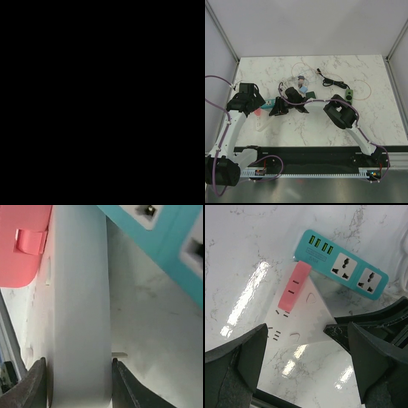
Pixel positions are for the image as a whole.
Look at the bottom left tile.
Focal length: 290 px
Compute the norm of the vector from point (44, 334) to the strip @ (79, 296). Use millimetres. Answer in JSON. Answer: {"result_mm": 29}
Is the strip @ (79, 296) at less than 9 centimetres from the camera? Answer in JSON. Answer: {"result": false}
